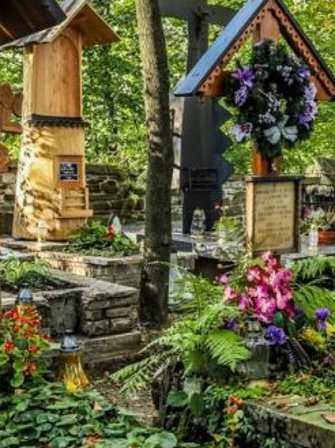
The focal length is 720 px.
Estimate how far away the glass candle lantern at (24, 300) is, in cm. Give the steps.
Edges: (23, 283), (26, 314)
True size ≈ 26.6 cm
Size in pixels = √((26 − 23)² + (314 − 283)²) = 31 px
Depth = focal length × true size ÷ size in pixels = 720 × 26.6 ÷ 31 = 617.8 cm
